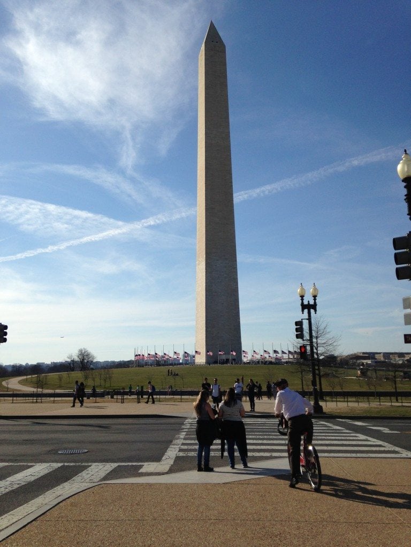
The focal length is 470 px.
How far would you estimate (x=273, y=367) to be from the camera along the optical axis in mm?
75625

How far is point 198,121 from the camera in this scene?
74062 millimetres

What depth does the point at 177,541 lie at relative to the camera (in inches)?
194

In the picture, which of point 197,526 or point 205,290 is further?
point 205,290

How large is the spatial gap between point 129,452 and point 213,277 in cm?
5970

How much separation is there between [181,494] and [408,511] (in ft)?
10.1

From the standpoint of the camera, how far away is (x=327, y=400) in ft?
111

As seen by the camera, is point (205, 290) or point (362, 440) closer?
point (362, 440)

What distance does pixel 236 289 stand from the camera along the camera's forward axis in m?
73.2

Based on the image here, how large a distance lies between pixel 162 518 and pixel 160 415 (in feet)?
52.7

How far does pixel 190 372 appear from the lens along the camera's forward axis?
69000 mm

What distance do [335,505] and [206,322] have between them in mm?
64913

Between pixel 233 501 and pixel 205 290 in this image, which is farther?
pixel 205 290

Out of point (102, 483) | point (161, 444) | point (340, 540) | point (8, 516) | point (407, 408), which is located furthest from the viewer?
point (407, 408)

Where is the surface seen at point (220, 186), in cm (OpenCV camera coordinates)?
(223, -1319, 7056)

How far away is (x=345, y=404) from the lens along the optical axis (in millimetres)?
28406

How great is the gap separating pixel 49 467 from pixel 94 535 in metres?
5.14

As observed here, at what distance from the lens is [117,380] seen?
227 ft

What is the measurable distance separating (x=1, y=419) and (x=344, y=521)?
62.9 ft

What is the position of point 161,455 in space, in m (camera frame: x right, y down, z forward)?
(-1.01, 4.25, 10.81)

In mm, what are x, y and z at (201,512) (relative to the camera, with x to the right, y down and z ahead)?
(-51, 3057, 5938)

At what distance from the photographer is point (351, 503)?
6.32m

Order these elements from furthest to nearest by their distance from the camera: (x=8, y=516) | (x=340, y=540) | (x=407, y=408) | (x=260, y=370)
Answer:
(x=260, y=370), (x=407, y=408), (x=8, y=516), (x=340, y=540)
